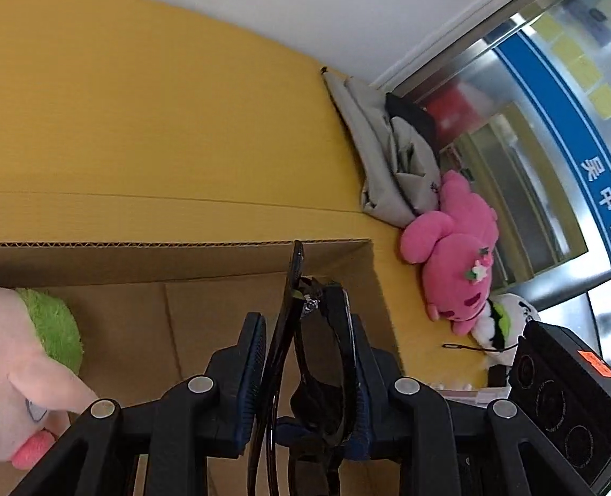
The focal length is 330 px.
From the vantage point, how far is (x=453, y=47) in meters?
0.68

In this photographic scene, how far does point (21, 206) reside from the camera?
195 millimetres

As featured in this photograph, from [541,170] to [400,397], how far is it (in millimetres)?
802

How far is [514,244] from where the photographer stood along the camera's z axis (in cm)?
69.3

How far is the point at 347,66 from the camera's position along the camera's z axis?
70.8cm

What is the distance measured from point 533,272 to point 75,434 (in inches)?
33.69

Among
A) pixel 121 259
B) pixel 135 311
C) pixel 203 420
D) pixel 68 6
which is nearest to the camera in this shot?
pixel 203 420

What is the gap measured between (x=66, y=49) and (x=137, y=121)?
152mm

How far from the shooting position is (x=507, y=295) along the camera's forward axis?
616 millimetres

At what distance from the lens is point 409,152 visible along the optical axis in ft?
1.86

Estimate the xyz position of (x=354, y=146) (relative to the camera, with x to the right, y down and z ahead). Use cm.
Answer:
(9.1, -18.9, 58.5)

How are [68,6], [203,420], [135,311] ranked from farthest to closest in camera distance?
1. [68,6]
2. [135,311]
3. [203,420]

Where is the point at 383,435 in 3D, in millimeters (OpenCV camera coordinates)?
(18, 43, 65)

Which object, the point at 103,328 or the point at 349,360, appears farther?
the point at 103,328

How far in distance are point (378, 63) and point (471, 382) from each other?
760 millimetres

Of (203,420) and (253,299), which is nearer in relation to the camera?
(203,420)

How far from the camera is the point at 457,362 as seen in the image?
20.56 inches

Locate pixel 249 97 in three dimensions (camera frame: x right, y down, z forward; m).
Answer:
(-0.082, -0.222, 0.444)

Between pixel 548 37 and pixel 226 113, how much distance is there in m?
0.82

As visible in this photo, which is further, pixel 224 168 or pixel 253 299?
pixel 224 168

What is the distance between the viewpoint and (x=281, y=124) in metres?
0.47

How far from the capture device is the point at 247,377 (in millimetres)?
85

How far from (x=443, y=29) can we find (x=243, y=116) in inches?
23.54
